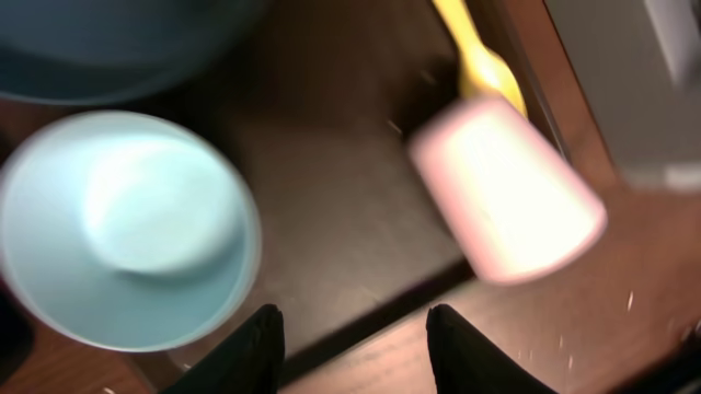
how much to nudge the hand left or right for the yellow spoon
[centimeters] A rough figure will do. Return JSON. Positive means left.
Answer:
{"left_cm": -7}
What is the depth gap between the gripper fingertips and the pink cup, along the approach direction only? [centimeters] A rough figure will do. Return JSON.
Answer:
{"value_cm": 9}
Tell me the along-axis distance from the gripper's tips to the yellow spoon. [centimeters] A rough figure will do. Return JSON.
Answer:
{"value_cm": 16}
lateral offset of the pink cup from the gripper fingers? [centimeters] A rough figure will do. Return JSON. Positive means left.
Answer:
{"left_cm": -8}
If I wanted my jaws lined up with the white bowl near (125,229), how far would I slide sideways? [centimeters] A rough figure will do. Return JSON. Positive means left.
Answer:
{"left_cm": 13}
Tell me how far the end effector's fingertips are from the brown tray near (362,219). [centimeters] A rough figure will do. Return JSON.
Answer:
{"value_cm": 13}
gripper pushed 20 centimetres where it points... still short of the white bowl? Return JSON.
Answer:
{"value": false}
